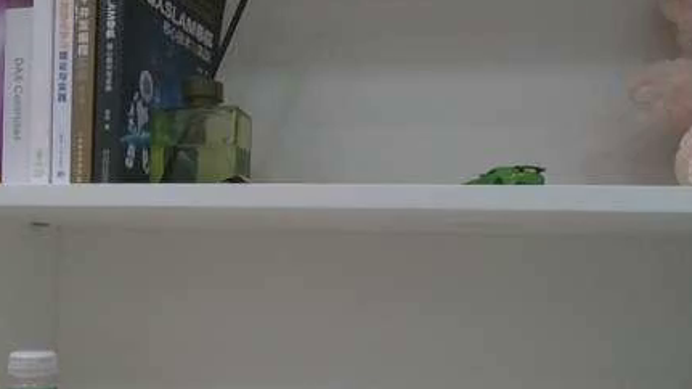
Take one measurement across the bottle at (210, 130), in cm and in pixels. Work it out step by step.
Physical size ≈ 9.5 cm
Opposite edges: (151, 130), (251, 130)
Apparent size = 251 - 151 = 100 px
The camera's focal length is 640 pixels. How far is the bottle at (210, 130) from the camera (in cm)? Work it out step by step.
Depth = focal length × physical size / apparent size = 640 × 9.5 / 100 = 60.8 cm
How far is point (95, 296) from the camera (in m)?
0.75
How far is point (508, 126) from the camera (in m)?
0.67
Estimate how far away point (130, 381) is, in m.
0.74
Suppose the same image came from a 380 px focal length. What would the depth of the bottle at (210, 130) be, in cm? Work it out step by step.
Depth = focal length × physical size / apparent size = 380 × 9.5 / 100 = 36.1 cm
